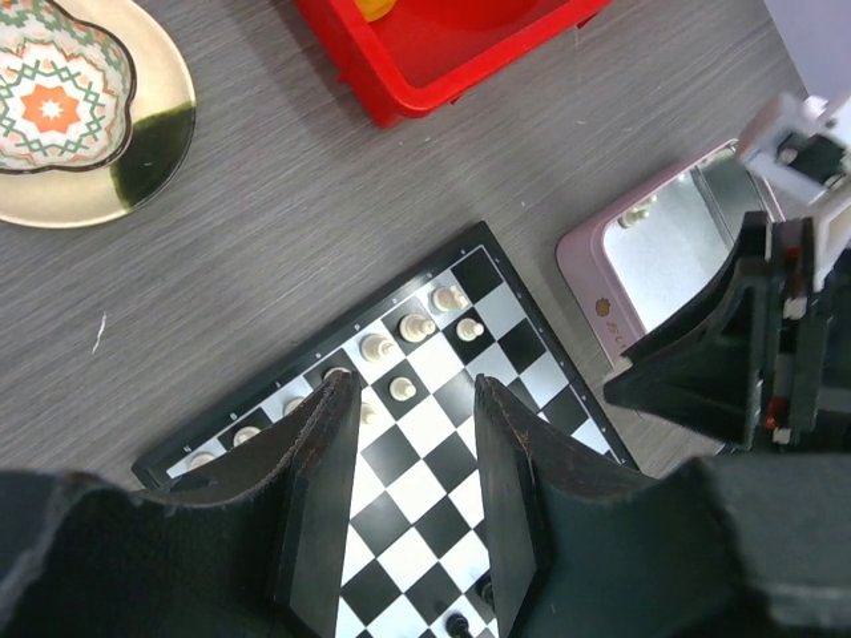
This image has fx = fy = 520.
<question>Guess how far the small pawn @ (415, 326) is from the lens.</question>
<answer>The camera sees the small pawn @ (415, 326) at a depth of 13.9 inches.</answer>
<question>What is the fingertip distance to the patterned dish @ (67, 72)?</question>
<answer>The distance separating the patterned dish @ (67, 72) from the fingertips is 11.9 inches.</answer>
